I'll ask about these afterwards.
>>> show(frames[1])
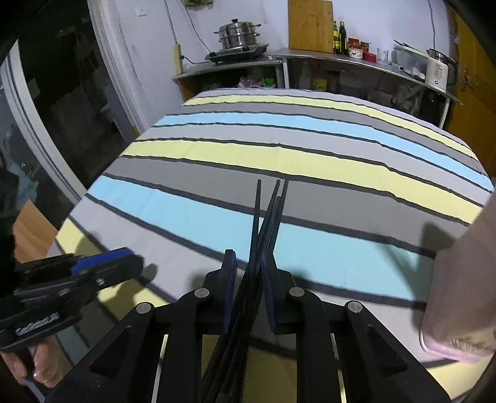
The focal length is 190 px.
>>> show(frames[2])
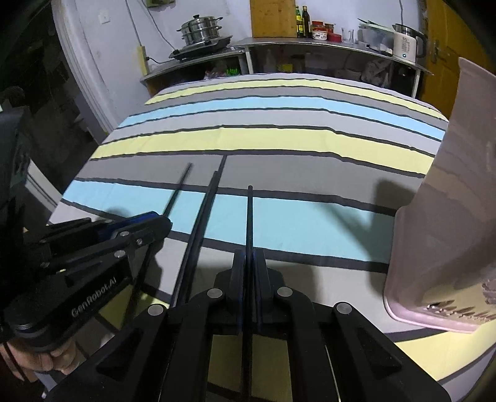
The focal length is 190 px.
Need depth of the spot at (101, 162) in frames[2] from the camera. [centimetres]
Approximately 26.3 centimetres.
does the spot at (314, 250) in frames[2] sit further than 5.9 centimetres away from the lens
yes
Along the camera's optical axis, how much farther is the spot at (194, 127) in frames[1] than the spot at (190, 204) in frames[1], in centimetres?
About 11.6 centimetres.
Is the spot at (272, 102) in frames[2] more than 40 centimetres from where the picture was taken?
no
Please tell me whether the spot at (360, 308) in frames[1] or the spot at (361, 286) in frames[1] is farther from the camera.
Probably the spot at (361, 286) in frames[1].
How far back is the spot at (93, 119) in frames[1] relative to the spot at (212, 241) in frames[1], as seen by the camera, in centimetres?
193.1 centimetres more distance.
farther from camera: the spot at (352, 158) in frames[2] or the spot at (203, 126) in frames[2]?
The spot at (203, 126) in frames[2] sits farther back.
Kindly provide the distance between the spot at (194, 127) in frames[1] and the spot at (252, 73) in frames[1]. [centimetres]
About 93.5 centimetres apart.
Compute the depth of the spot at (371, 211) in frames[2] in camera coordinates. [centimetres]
13.2 centimetres from the camera.
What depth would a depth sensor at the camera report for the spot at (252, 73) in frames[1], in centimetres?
95.1 centimetres from the camera.
